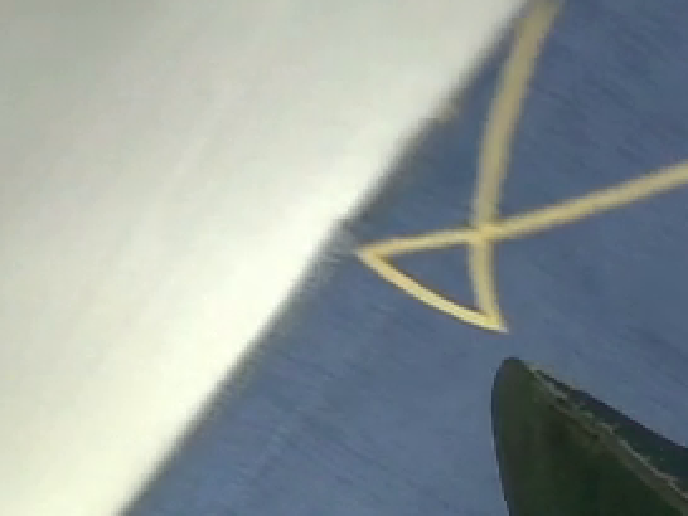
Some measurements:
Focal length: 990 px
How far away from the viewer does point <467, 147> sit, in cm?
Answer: 27.0
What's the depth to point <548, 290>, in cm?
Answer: 29.2
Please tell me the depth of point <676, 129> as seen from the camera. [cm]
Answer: 28.0
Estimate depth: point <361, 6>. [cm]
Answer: 25.0
